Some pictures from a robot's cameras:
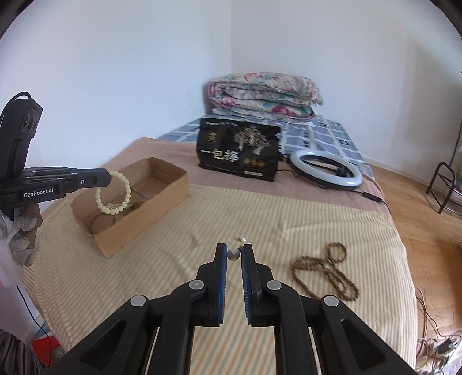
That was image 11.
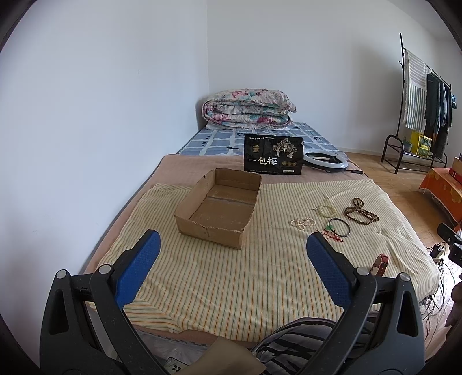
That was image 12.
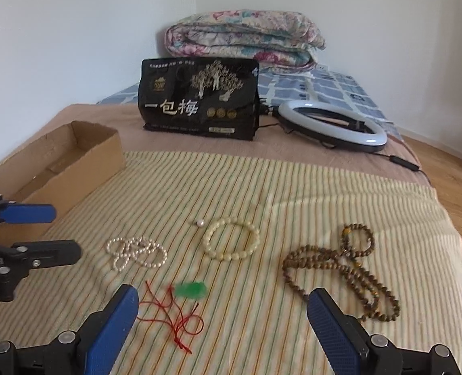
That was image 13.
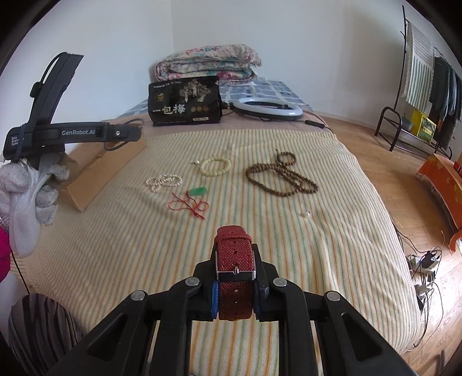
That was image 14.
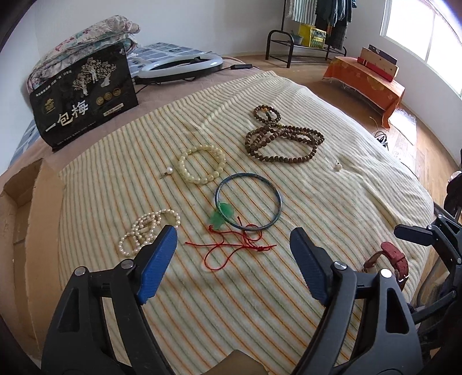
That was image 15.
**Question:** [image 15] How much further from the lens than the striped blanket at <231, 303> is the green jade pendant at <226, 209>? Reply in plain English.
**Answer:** Depth-wise, the green jade pendant at <226, 209> exceeds the striped blanket at <231, 303> by 2.1 in.

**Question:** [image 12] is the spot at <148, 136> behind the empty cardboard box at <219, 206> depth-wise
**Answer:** Yes

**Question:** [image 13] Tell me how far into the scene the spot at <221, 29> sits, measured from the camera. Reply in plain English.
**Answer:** Seen from the camera, the spot at <221, 29> lies at a depth of 39.2 in.

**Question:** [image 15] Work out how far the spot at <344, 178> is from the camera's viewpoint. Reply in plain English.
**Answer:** The image puts the spot at <344, 178> at a depth of 8.1 in.

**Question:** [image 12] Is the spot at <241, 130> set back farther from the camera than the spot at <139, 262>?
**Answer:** Yes

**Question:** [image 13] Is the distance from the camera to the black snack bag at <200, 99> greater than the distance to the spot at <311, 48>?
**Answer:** No

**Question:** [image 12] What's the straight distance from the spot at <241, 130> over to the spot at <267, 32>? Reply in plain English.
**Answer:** The spot at <267, 32> lies at a distance from the spot at <241, 130> of about 45.4 in.

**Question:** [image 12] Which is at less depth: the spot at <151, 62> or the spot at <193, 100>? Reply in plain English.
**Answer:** Weighing the spot at <151, 62> against the spot at <193, 100> for camera distance, the nearer is the spot at <151, 62>.

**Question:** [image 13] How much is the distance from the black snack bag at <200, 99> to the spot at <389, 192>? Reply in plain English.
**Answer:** The distance of the black snack bag at <200, 99> from the spot at <389, 192> is about 14.0 in.

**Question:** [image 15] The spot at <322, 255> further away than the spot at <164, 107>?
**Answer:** No

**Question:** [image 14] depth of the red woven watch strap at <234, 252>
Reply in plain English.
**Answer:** The image puts the red woven watch strap at <234, 252> at a depth of 3.4 in.

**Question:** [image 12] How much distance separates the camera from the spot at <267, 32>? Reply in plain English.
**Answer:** The depth at the spot at <267, 32> is 51.0 in.

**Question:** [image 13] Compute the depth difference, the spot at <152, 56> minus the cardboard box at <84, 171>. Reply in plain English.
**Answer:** Measured from the camera, the spot at <152, 56> sits behind the cardboard box at <84, 171> by 30.5 in.

